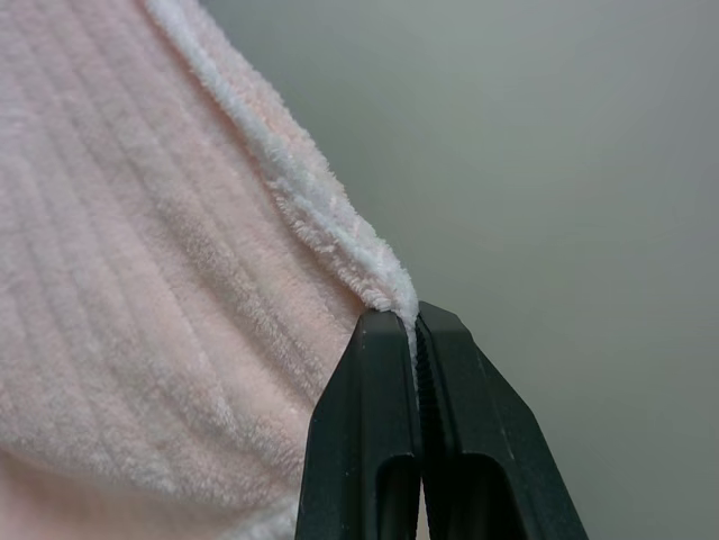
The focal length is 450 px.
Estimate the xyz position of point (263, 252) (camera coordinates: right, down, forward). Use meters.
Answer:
(-0.022, -0.004, 0.103)

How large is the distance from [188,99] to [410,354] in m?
0.080

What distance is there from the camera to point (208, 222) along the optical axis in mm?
109

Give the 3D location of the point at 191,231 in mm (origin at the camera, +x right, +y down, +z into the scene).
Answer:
(-42, -10, 112)

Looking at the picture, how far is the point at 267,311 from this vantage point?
0.344ft

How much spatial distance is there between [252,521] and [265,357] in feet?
0.120

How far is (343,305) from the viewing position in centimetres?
9.7

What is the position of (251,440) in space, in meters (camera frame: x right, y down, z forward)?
(-0.025, 0.039, 0.102)

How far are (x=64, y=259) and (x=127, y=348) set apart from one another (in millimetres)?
33

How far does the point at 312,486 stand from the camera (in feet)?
0.207

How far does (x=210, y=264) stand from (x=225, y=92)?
0.135 feet

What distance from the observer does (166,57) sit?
11.0cm

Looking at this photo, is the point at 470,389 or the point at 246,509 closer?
the point at 470,389

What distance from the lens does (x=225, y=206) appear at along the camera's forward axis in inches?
4.17

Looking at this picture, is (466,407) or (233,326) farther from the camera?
(233,326)

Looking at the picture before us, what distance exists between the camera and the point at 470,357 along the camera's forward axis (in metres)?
0.081

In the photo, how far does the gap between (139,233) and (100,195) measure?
1.7cm

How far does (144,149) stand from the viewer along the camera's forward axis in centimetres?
11.4

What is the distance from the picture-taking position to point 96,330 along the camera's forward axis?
0.378 ft

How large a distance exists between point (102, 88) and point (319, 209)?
0.076m

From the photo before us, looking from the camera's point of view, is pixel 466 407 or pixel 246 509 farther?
pixel 246 509
